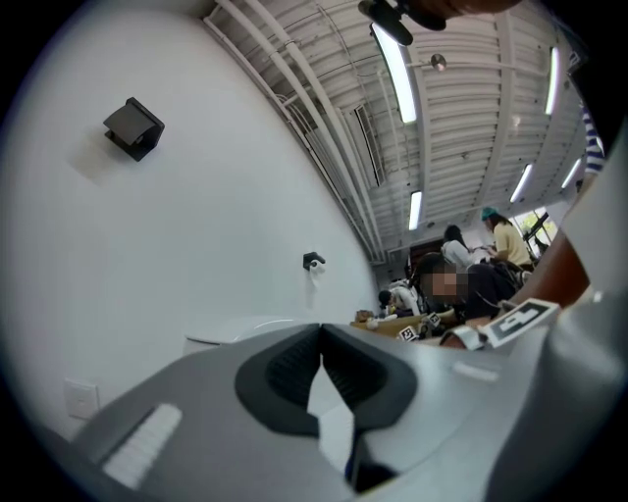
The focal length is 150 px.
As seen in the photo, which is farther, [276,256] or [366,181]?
[366,181]

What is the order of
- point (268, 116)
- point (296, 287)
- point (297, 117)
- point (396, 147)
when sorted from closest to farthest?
point (296, 287)
point (268, 116)
point (297, 117)
point (396, 147)

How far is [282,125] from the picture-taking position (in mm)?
1274

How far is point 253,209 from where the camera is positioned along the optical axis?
0.71 metres

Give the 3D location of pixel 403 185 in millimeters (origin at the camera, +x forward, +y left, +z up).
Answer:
(2444, -1667, 1221)

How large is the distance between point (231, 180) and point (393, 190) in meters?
2.85

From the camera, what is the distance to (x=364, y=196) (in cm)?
228.5

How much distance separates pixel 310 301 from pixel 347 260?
1.23 metres

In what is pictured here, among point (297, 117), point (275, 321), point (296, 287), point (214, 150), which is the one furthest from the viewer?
point (297, 117)

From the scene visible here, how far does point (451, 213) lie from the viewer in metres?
3.03

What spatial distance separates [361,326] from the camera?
4.562ft

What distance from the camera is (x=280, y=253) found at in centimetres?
82.4

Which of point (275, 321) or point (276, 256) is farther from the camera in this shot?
point (276, 256)

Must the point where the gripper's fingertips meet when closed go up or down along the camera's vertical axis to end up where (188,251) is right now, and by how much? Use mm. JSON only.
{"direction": "up", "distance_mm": 48}

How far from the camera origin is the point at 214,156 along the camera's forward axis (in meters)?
0.54

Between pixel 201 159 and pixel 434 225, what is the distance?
484.8 cm

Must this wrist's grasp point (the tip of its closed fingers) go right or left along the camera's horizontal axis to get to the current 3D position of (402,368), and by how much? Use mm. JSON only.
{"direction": "right", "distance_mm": 28}

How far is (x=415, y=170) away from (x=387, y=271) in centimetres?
296.7

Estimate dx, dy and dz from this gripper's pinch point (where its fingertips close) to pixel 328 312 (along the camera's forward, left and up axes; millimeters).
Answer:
(1044, -93, -458)

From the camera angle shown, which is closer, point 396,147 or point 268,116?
point 268,116

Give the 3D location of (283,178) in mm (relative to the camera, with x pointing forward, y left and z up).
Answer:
(1051, 250, 543)

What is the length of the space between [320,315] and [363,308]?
1.49 meters

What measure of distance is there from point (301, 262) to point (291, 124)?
151.1cm

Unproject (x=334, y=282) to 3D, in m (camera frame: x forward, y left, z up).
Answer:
(1.427, -0.179, -0.325)

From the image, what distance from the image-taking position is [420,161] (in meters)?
1.97

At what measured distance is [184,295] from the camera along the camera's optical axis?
1.148 ft

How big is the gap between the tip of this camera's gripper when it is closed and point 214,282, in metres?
0.50
